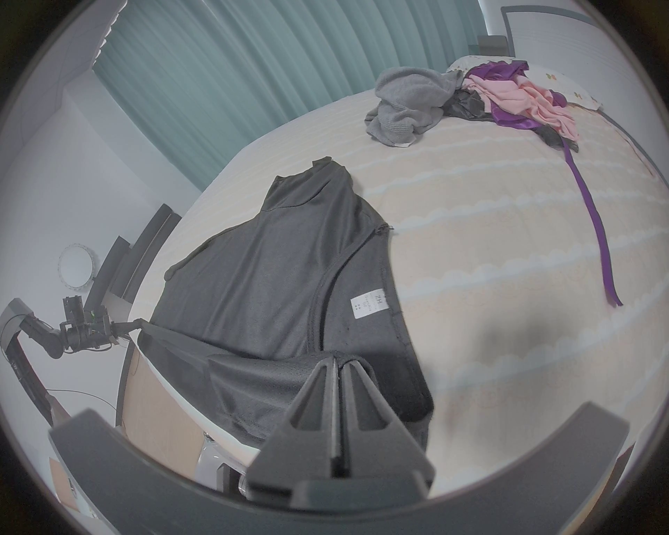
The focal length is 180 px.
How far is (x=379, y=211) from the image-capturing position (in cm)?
21.2

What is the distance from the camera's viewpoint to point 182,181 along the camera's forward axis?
1905 mm

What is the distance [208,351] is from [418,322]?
0.790 ft

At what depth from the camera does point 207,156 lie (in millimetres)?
1674

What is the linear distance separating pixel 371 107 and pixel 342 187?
536 millimetres

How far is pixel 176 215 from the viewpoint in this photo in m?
1.88

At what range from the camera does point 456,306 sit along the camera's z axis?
0.416 feet

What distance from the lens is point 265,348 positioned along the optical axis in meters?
0.17

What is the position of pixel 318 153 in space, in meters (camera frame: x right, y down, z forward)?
(-0.038, -0.277, 0.395)

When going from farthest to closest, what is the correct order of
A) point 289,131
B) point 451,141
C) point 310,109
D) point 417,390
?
point 310,109 → point 289,131 → point 451,141 → point 417,390

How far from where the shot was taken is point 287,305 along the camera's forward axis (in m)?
0.19

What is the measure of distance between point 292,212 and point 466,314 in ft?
0.85

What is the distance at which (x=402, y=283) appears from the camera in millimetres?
157

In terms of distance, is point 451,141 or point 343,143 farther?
point 343,143

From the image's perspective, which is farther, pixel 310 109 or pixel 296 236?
pixel 310 109

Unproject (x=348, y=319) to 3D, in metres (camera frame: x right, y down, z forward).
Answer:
(0.013, 0.047, 0.159)

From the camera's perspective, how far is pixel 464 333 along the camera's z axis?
115 millimetres

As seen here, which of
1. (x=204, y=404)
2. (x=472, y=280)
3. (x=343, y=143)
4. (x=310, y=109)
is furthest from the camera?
(x=310, y=109)

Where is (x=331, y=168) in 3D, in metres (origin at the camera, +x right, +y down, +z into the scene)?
(-0.004, -0.160, 0.270)

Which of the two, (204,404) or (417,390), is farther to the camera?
(204,404)

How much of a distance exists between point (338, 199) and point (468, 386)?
230mm

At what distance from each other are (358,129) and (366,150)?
6.17 inches

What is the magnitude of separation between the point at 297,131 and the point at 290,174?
0.49 m
